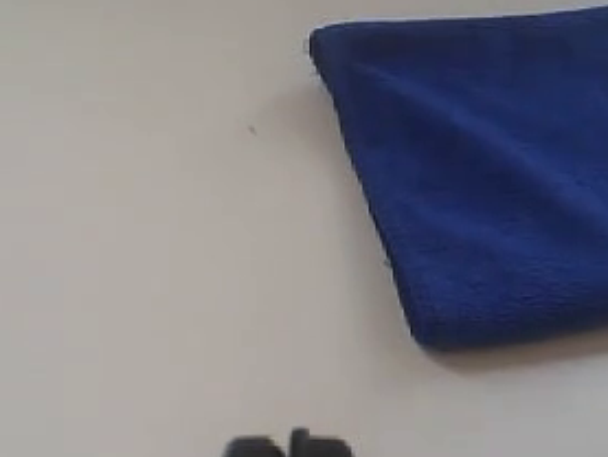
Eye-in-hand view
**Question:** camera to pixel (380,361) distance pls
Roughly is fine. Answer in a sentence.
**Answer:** Pixel (380,361) has a depth from the camera of 39cm.

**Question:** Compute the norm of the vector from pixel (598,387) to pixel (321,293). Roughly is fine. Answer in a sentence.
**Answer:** Between pixel (598,387) and pixel (321,293), the distance is 10cm.

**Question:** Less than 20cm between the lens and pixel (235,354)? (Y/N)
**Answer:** N

